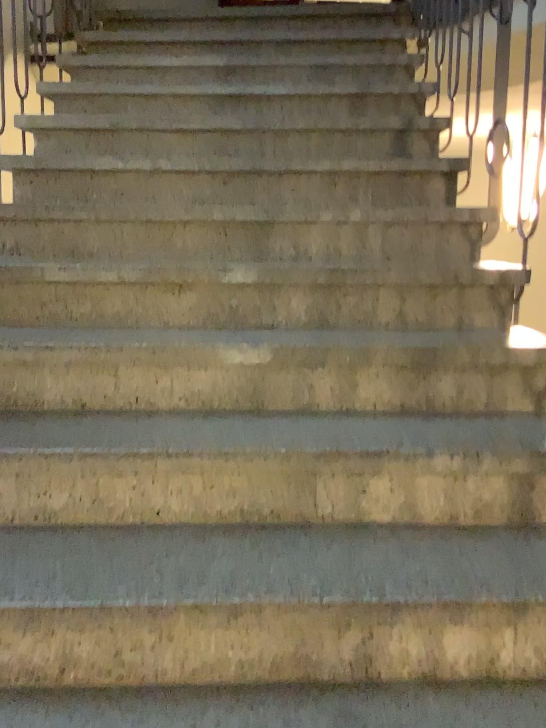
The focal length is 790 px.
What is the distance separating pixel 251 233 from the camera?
2.40 meters

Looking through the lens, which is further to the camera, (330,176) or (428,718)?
(330,176)

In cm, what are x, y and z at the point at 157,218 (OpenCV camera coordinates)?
(-35, -45, 240)

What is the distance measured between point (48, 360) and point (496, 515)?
1055 millimetres

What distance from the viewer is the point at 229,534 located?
157 centimetres

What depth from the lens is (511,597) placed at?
54.6 inches

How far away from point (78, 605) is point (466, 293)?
1.34m

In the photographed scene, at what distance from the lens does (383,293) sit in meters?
2.18

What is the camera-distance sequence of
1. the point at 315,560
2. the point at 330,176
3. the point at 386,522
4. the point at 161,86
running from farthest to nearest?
the point at 161,86 > the point at 330,176 > the point at 386,522 > the point at 315,560

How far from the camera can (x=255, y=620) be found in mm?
1377

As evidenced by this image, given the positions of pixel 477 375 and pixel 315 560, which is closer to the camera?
pixel 315 560

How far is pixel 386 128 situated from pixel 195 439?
5.68ft

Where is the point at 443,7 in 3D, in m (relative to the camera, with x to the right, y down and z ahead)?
(0.68, -1.43, 3.17)

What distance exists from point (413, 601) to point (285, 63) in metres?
2.77

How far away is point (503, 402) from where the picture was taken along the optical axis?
1.92 m

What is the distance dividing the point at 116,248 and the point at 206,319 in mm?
427

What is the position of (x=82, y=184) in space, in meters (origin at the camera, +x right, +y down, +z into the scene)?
(-0.61, -0.57, 2.49)

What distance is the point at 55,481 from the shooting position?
1.61m

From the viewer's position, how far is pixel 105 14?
405 centimetres

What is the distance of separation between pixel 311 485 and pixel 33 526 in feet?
1.89

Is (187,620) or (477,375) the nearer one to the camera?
(187,620)

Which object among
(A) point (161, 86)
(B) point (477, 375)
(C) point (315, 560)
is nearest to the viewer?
(C) point (315, 560)

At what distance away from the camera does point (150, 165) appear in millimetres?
2681
